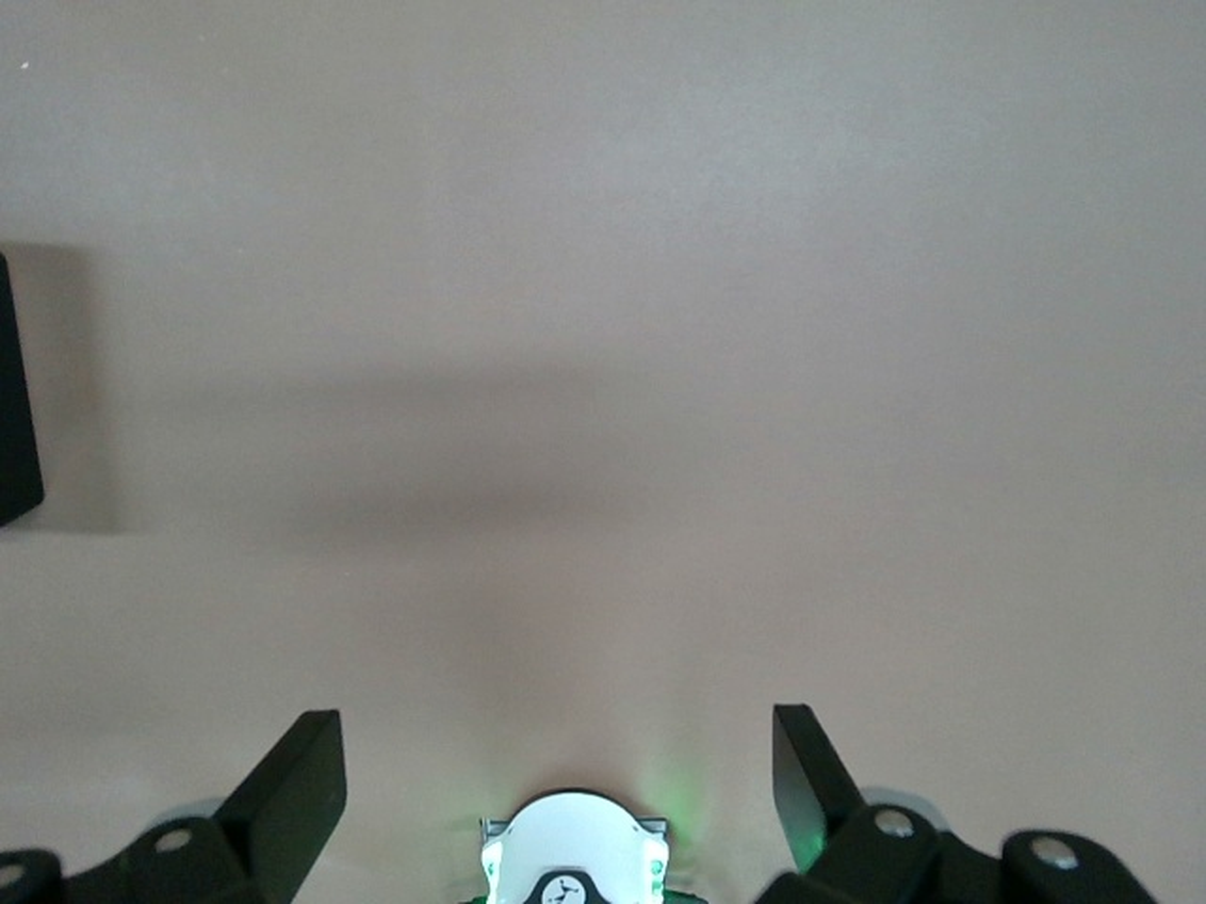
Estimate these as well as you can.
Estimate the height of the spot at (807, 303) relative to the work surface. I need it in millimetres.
0 millimeters.
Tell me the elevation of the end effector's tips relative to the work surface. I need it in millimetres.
464 millimeters.
